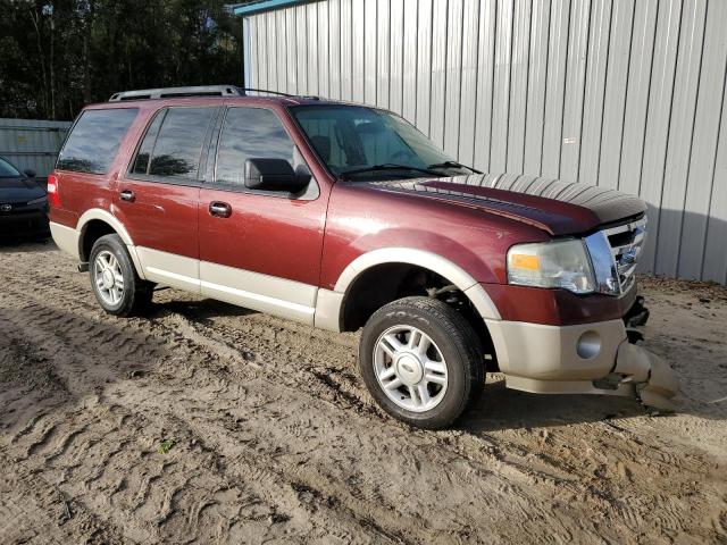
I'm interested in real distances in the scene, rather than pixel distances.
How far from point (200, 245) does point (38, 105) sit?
87.8ft

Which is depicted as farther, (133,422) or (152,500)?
(133,422)

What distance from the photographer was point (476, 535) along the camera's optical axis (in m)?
2.50

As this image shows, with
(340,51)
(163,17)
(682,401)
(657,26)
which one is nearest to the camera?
(682,401)

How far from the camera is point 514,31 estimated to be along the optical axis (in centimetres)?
784

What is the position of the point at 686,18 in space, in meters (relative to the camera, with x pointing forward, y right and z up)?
(6.67, 3.59, 2.82)

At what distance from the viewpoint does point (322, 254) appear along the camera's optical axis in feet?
12.1

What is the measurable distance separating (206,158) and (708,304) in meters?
5.10

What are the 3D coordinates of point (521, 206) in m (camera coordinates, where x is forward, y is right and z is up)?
(3.22, 0.85, 0.36)

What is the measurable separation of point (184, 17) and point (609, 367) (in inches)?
1180

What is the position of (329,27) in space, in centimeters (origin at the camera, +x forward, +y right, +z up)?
(965, -54, 393)

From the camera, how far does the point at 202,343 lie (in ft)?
15.7

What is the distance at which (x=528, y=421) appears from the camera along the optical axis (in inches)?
139

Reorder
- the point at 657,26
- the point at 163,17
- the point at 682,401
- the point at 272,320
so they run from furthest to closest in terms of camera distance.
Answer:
the point at 163,17, the point at 657,26, the point at 272,320, the point at 682,401

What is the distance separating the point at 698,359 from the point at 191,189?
4.01 meters

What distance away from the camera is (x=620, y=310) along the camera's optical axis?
10.2 feet

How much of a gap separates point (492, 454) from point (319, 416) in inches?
40.4

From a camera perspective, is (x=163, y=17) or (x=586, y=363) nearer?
(x=586, y=363)

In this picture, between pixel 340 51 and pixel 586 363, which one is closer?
pixel 586 363

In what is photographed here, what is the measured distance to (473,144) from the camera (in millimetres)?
8523

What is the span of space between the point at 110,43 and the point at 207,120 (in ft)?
84.5

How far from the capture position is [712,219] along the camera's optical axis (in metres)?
6.85

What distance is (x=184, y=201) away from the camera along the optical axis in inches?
176
